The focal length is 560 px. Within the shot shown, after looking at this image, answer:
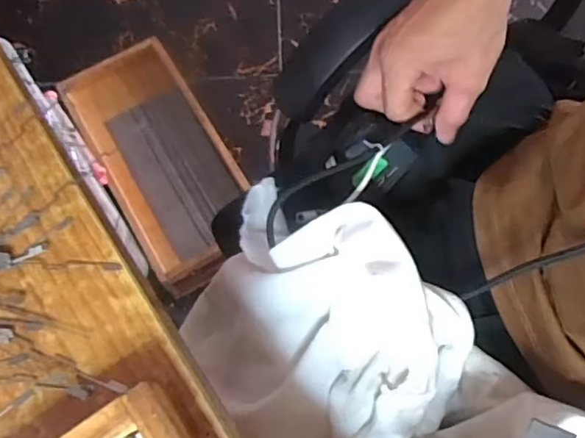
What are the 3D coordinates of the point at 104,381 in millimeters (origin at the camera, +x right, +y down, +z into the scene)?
(-86, 75, 259)

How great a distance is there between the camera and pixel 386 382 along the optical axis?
391 millimetres

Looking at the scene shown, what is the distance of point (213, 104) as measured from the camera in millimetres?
1146

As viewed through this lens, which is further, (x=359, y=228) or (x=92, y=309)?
(x=359, y=228)

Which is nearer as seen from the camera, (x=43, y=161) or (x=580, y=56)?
(x=43, y=161)

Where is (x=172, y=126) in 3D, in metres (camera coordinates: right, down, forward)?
(-0.213, -0.164, 0.999)

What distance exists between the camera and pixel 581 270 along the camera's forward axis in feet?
1.142

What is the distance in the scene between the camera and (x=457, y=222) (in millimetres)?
457

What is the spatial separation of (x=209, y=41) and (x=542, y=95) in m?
0.852

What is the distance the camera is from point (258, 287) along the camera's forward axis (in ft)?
1.359

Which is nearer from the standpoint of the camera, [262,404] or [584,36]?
[262,404]

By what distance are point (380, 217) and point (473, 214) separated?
0.374 ft

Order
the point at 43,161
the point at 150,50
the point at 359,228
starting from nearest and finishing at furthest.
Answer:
the point at 43,161 < the point at 359,228 < the point at 150,50

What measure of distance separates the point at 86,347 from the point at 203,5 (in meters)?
1.120

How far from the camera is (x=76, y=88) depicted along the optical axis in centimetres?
101.1

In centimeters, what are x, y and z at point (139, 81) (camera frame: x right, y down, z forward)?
(-28.2, -25.4, 103.8)

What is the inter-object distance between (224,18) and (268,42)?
126 millimetres

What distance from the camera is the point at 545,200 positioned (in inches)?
16.09

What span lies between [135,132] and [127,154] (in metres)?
0.043

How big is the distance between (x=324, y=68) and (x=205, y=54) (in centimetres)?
76.6

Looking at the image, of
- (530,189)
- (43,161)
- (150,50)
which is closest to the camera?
(43,161)

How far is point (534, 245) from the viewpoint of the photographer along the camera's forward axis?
39.6cm

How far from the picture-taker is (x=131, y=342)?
26.5cm
